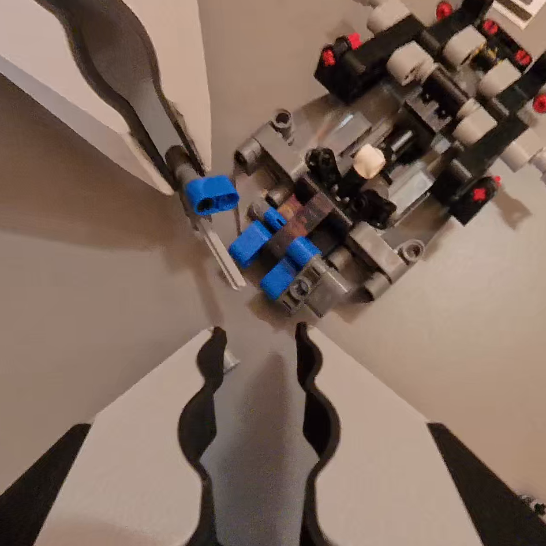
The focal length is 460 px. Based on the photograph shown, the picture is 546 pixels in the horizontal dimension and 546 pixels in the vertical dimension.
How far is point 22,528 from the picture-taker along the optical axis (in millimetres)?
63

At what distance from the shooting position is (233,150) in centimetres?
19.2

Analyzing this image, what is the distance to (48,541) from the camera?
6.1 cm

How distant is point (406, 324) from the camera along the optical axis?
6.80 inches

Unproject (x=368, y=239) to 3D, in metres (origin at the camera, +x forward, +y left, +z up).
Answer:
(0.163, -0.032, 0.008)

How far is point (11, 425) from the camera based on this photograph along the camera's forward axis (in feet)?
0.522

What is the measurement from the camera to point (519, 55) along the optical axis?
0.189m

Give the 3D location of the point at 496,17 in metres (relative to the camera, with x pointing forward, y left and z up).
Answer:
(0.208, -0.086, 0.093)

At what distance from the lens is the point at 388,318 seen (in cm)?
17.3

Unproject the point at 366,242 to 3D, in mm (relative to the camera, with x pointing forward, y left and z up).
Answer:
(163, -31, 7)

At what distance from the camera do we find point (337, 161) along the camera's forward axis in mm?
181

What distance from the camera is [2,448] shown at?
15.7 centimetres
